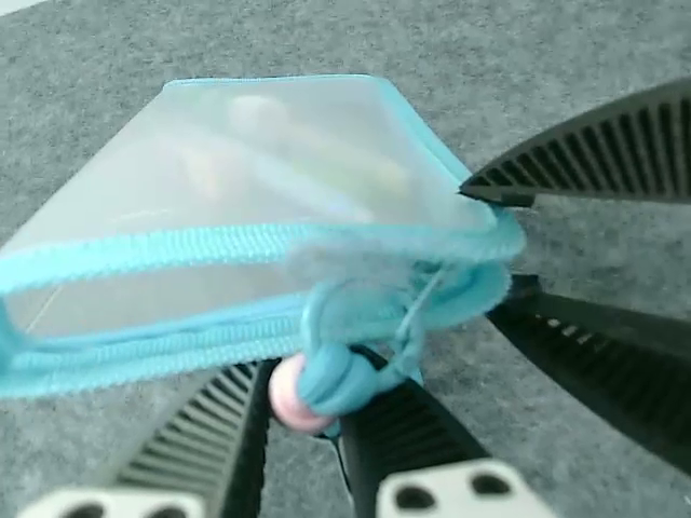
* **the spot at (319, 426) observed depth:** 102 millimetres
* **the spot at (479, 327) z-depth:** 208 millimetres
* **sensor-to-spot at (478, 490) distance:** 76 millimetres
